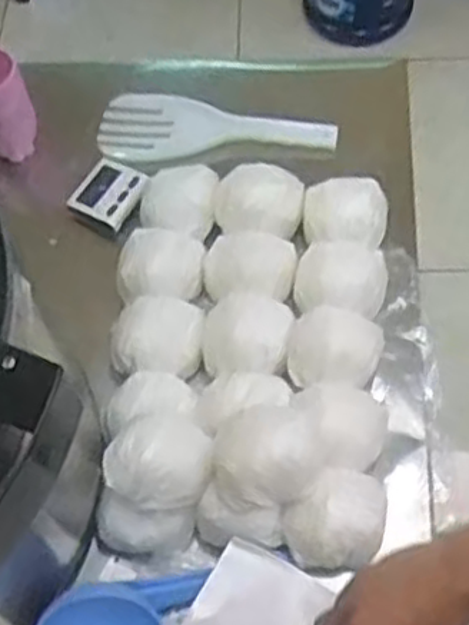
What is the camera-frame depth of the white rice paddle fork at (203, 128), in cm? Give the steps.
Opposite edges: (98, 128), (338, 128)
Actual size across the line of sight ~ 26.2 cm
Apparent size = 338 - 98 = 240 px
Focal length ~ 880 px
Distance from the camera = focal length * actual size / apparent size = 880 * 26.2 / 240 = 96.1 cm
